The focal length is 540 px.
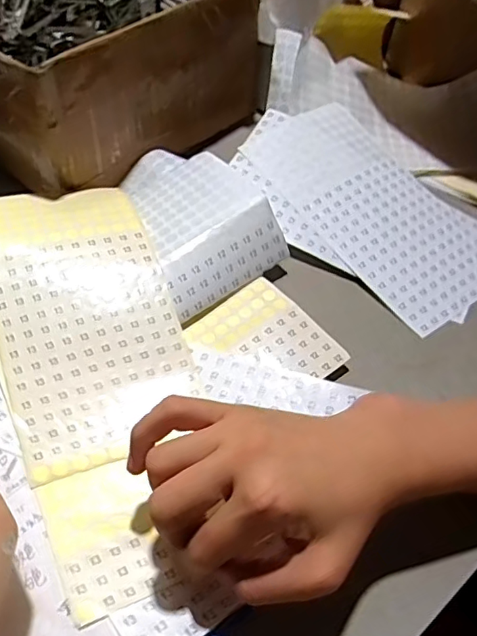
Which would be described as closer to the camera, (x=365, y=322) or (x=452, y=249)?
(x=365, y=322)

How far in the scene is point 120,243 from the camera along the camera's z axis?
40.0 centimetres

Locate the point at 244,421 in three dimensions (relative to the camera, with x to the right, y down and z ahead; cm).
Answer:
(0.3, 5.1, 25.9)

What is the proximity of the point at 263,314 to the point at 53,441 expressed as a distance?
0.578 feet

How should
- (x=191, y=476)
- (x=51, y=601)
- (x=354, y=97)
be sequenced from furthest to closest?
(x=354, y=97), (x=51, y=601), (x=191, y=476)

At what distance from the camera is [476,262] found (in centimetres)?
46.8

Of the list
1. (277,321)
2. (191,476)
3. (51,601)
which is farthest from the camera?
(277,321)

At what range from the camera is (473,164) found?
2.102ft

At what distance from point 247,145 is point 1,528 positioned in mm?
380

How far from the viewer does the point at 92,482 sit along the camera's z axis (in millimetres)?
311

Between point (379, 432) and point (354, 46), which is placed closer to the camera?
point (379, 432)

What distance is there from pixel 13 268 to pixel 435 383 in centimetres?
31.0

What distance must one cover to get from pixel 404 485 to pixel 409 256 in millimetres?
235

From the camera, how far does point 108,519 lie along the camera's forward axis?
0.981 ft

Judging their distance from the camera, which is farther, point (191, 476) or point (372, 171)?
point (372, 171)

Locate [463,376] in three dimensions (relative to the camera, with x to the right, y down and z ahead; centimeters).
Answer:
(16.4, 4.5, 40.7)

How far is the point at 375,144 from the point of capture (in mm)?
527

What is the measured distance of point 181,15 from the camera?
0.450 metres

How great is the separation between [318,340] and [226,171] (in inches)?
6.45

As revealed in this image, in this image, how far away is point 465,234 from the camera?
19.07 inches

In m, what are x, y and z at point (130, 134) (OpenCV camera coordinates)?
(-0.092, -0.152, 0.464)

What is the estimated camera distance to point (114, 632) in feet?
0.865

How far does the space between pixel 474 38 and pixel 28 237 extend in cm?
46.5
